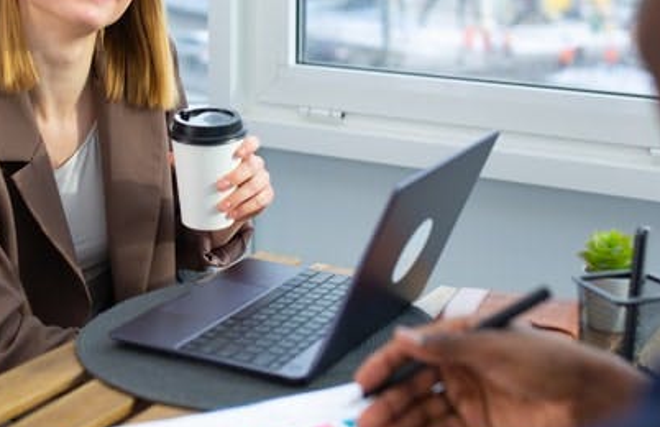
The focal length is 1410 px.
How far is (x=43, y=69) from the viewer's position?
186cm

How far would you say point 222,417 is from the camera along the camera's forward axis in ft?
3.92

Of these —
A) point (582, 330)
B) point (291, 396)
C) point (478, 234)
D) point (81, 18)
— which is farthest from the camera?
point (478, 234)

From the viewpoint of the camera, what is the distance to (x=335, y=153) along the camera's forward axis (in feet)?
7.92

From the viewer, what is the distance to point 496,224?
7.55 feet

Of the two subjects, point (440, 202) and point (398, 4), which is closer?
point (440, 202)

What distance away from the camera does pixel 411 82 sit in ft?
7.90

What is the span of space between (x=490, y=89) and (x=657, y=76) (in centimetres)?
165

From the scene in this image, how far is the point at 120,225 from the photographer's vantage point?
1.86 metres

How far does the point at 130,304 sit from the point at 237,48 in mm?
1080

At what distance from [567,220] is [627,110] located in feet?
0.64

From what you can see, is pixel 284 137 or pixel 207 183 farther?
pixel 284 137

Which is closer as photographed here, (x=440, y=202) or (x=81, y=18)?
(x=440, y=202)

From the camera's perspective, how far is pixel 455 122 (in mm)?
2357

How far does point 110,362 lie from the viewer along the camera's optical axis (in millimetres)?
1354

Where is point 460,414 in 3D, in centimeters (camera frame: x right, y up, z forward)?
(10, -15, 108)

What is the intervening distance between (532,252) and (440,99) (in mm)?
301

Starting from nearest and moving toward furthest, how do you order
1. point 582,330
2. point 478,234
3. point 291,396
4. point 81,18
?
point 291,396, point 582,330, point 81,18, point 478,234

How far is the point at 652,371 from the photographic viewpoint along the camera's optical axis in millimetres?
1364

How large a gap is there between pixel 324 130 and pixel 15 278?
2.99 feet

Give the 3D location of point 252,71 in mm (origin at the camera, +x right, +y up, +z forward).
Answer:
(-142, 258, 2553)

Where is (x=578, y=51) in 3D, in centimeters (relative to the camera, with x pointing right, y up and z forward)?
(40, 26, 227)

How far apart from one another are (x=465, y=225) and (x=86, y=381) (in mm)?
1095
